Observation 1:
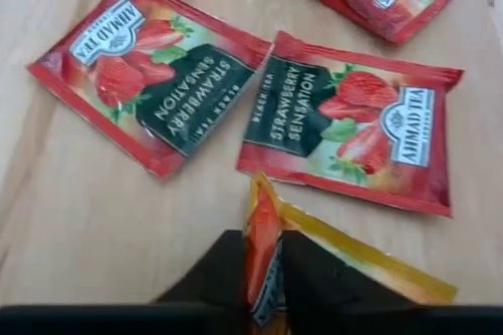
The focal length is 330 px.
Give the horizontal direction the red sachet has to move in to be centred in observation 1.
Left
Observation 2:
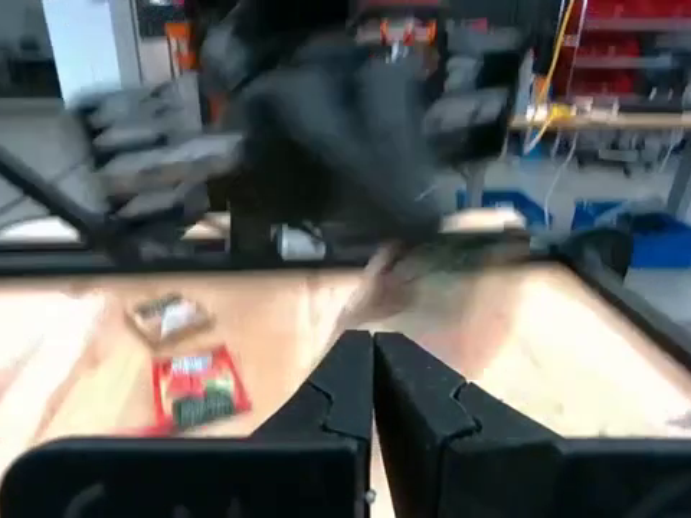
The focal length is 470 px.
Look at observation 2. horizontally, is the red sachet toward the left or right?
Left
